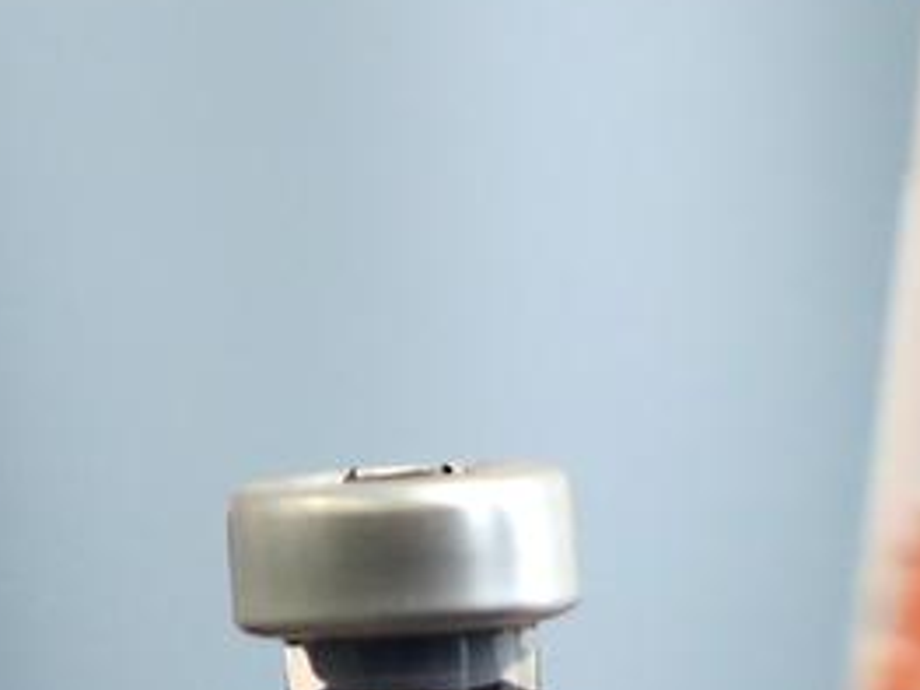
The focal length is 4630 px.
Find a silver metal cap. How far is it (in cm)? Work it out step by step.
Position in the image: (404, 551)
Edge pixels: (232, 562), (571, 541)
Size in the image = √((571 − 232)² + (562 − 541)²) = 340 px
Real size ≈ 1.3 cm
Depth = focal length × real size / size in the image = 4630 × 1.3 / 340 = 17.7 cm
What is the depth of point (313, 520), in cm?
17.7
